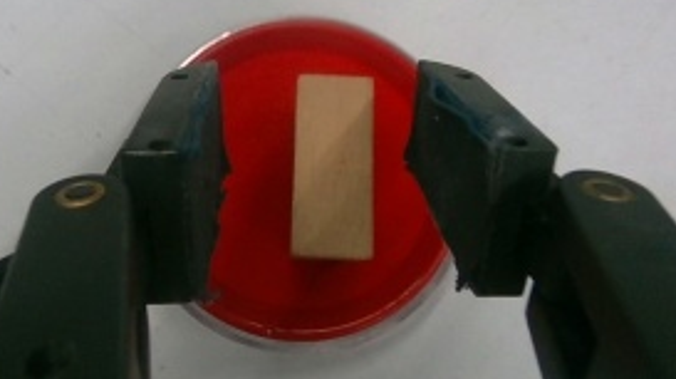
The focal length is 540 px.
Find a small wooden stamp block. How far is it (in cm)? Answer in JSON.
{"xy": [335, 167], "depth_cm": 10.3}
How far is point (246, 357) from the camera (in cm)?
12.9
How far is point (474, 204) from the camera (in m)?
0.081
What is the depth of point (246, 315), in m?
0.119
